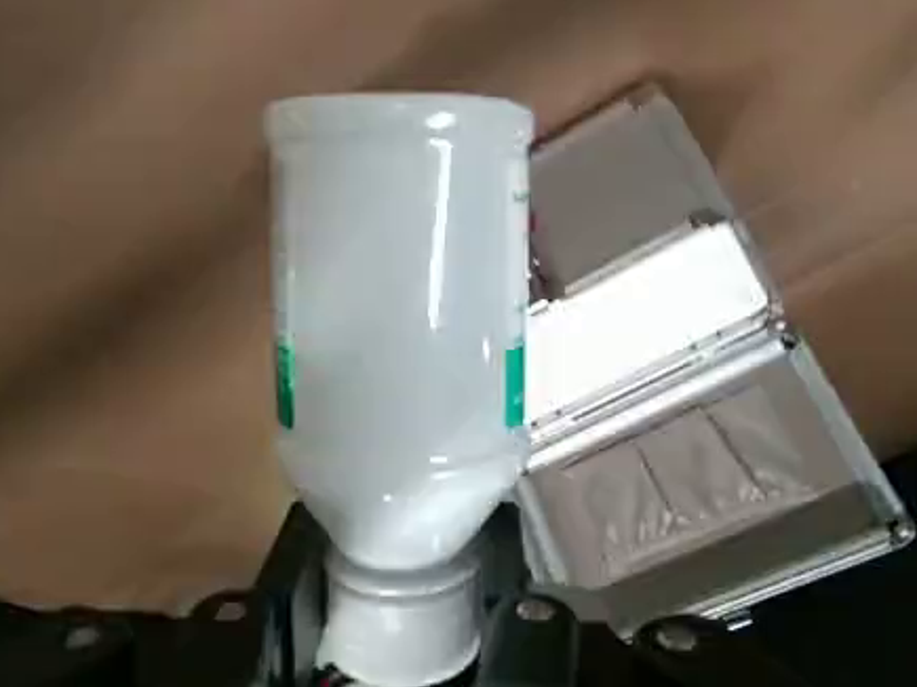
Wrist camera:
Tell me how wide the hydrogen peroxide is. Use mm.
roughly 41mm
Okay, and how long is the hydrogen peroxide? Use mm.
roughly 97mm
